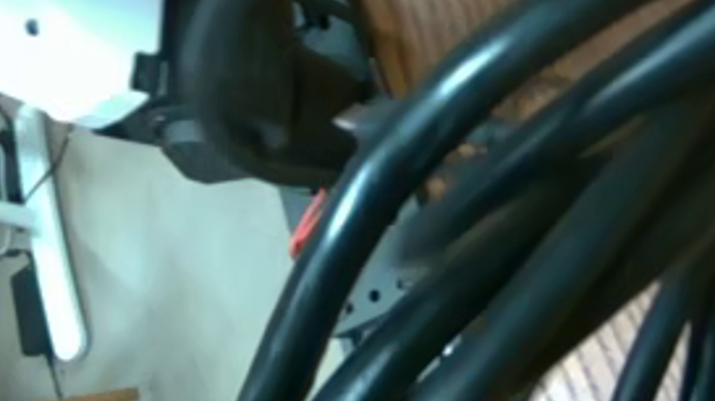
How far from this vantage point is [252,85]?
30.8cm

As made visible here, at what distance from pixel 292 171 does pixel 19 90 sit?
0.420 ft

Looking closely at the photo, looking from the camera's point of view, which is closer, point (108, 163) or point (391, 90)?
point (391, 90)

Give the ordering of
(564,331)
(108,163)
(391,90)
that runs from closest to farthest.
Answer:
(564,331)
(391,90)
(108,163)

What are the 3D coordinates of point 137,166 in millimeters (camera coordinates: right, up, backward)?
(-468, 72, -1762)

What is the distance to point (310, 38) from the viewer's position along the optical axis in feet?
1.42

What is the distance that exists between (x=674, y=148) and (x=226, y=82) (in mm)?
237

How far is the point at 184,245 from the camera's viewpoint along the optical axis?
1.64 m

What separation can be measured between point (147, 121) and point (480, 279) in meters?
0.25

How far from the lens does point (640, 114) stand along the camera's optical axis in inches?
3.17

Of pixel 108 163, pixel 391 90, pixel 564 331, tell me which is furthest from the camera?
pixel 108 163

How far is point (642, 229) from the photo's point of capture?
0.08 m

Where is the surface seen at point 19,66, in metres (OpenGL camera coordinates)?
(-0.110, 0.044, -0.266)

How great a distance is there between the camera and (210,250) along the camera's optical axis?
1598 millimetres

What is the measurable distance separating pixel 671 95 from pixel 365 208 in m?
0.03

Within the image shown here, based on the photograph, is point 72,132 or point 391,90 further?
point 72,132

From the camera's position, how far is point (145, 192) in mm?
1728

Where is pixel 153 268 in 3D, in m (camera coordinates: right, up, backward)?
(-0.412, -0.136, -1.674)

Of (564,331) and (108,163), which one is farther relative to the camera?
(108,163)

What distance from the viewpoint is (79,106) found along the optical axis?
0.939 ft

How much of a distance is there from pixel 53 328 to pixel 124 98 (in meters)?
1.59

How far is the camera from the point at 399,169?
0.08 metres

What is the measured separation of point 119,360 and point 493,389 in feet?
5.58
